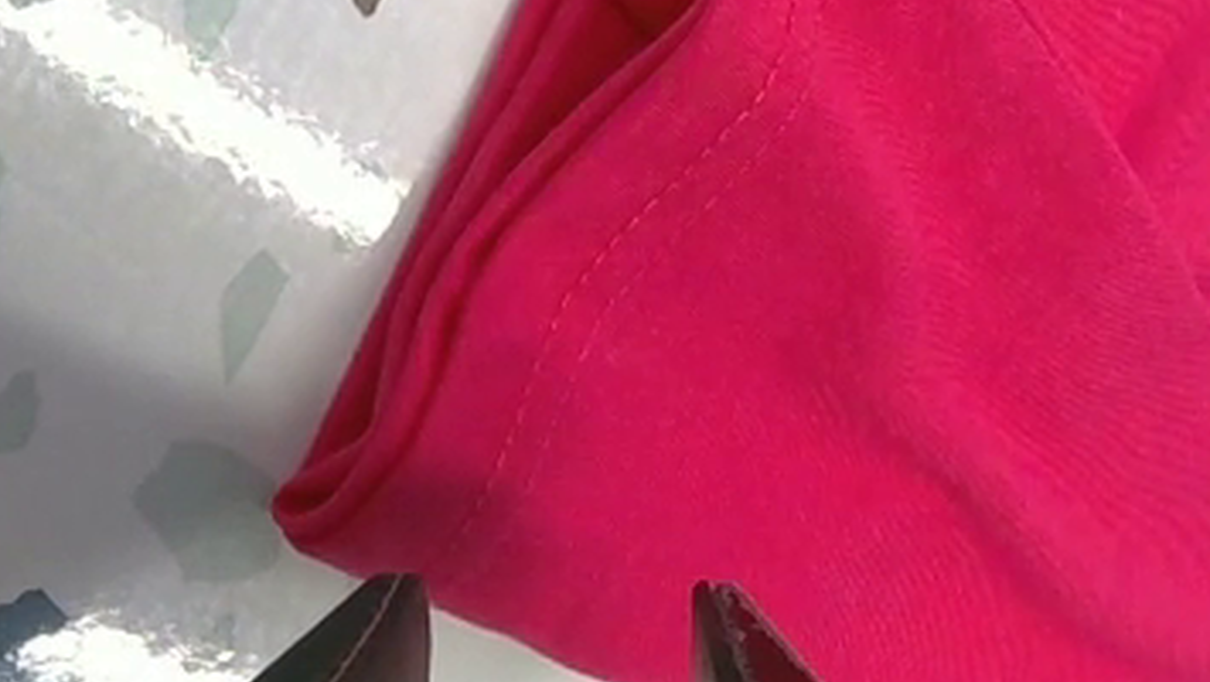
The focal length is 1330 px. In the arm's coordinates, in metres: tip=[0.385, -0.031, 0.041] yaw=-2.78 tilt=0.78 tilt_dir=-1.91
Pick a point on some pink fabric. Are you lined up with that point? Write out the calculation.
Pink fabric: at (1065, 213)
Going straight down, the gripper lands at: (449, 529)
Offset right in the image ≈ 0.098 m
Offset up in the image ≈ 0.036 m
Image right, in the arm's axes = (cos(yaw), sin(yaw)) = (cos(-2.78), sin(-2.78)) = (-0.935, -0.354)
Image up, in the arm's axes = (-sin(yaw), cos(yaw)) = (0.354, -0.935)
Move = offset right × image right + offset up × image up = 0.098 × (-0.935, -0.354) + 0.036 × (0.354, -0.935) = (-0.079, -0.068) m
Goal = tip + move = (0.385, -0.031) + (-0.079, -0.068) = (0.306, -0.099) m
Length of the move = √((-0.079)² + (-0.068)²) = 0.104 m
Lined up (within 0.02 m)? 0.104 ≥ 0.02, so no
